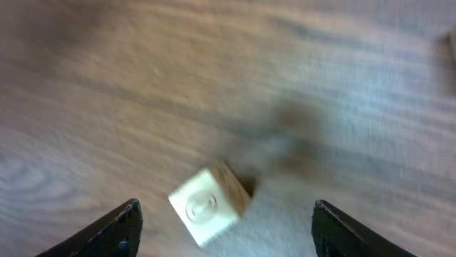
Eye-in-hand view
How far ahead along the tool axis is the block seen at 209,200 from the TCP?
0.020 meters
